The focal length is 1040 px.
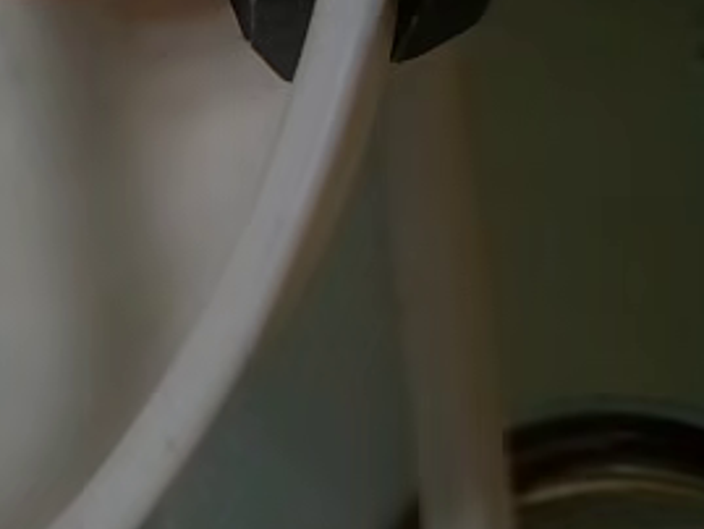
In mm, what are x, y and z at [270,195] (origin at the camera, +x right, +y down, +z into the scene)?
(-5, -4, 65)

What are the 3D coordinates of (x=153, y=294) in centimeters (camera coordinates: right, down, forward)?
(-2.4, 0.4, 12.5)

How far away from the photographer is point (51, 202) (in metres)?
0.140

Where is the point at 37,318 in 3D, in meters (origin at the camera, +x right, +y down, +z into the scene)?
(-0.043, 0.007, 0.139)

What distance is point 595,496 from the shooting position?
1.005ft

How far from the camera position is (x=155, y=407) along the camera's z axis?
6.9cm

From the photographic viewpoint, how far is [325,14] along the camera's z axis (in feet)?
0.212

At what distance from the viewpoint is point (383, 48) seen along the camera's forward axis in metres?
0.066

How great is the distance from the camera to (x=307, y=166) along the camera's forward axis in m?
0.064

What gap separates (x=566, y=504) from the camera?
30.9 centimetres

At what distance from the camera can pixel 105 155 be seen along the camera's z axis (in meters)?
0.134

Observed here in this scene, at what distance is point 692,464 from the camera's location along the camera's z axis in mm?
291
